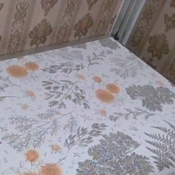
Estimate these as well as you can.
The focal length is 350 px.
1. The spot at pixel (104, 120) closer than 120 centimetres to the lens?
yes
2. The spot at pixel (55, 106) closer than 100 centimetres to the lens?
yes
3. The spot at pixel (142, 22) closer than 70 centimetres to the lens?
no
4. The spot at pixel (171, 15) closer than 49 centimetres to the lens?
no
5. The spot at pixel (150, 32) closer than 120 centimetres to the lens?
yes
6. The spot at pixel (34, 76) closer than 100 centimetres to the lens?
yes
